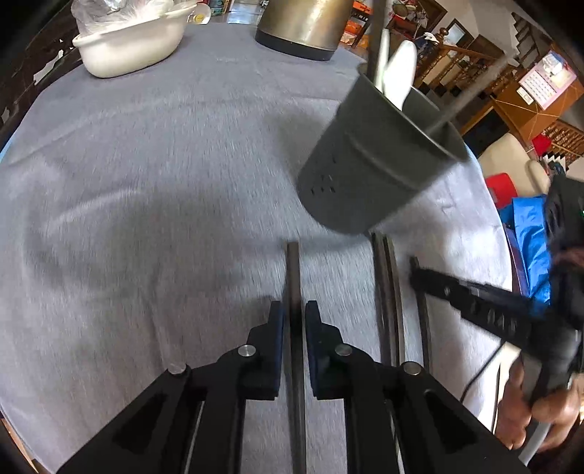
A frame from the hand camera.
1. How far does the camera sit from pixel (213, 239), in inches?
5.3 in
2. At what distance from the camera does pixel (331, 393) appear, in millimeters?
66 mm
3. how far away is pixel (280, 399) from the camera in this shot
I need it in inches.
4.5 in
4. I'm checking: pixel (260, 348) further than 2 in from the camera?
yes
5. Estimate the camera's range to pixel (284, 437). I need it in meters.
0.104 m
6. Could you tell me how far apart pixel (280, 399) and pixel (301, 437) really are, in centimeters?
3.2 cm
